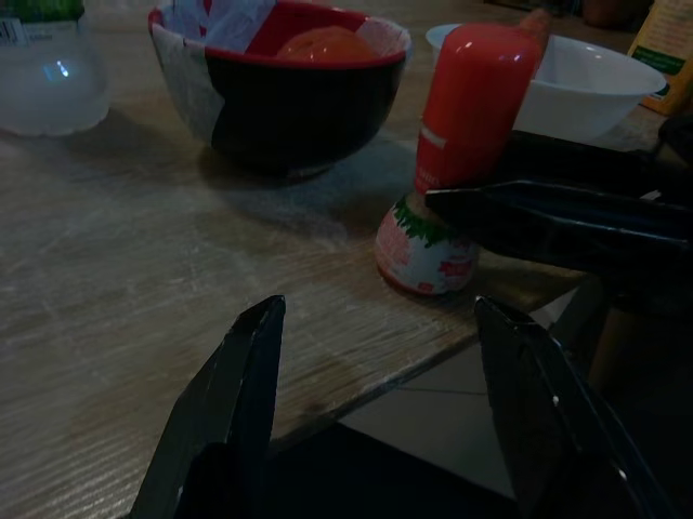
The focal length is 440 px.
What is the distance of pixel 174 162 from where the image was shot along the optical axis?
0.230 metres

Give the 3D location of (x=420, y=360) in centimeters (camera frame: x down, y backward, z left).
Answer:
(3.4, -15.2, -2.5)

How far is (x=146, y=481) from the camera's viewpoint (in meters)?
0.062

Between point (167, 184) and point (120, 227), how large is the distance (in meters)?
0.039

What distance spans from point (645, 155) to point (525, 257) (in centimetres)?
6.2

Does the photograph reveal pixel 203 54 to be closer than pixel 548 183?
No

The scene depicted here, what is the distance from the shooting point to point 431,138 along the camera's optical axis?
0.143 m

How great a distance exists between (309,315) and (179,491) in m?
0.103

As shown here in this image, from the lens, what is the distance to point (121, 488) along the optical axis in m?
0.108

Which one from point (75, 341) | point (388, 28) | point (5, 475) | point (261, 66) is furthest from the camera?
point (388, 28)

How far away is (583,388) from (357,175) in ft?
0.616

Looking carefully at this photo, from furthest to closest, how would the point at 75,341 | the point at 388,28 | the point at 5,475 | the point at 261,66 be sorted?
1. the point at 388,28
2. the point at 261,66
3. the point at 75,341
4. the point at 5,475

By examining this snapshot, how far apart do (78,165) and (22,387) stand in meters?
0.132

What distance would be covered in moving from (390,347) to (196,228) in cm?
10.0

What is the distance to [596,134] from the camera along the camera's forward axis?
29.3cm

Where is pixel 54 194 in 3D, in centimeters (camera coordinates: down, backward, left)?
(-3.2, -19.6, 13.5)

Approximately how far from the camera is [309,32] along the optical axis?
0.785ft

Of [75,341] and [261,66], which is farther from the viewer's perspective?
[261,66]

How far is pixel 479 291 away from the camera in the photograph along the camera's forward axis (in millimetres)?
184

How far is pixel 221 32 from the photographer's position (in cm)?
24.2

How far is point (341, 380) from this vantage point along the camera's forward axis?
0.142m

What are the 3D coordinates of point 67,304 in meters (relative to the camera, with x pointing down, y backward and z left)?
(0.014, -0.149, 0.098)
